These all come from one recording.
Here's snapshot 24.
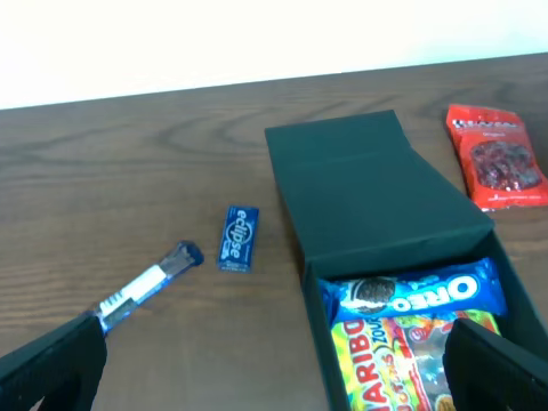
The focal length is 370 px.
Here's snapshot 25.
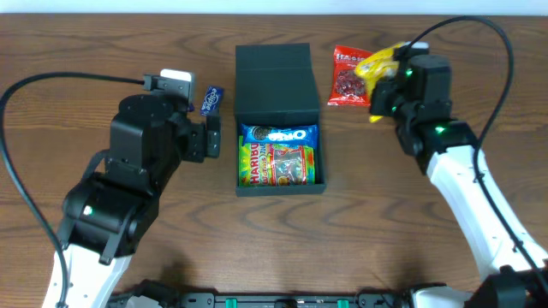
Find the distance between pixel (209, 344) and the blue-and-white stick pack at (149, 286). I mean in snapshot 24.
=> 91 mm
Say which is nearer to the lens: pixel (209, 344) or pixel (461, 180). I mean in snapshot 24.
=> I'd say pixel (209, 344).
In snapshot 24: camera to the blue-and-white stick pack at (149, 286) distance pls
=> The depth is 404 mm.
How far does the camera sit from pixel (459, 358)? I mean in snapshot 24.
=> 88 mm, roughly.
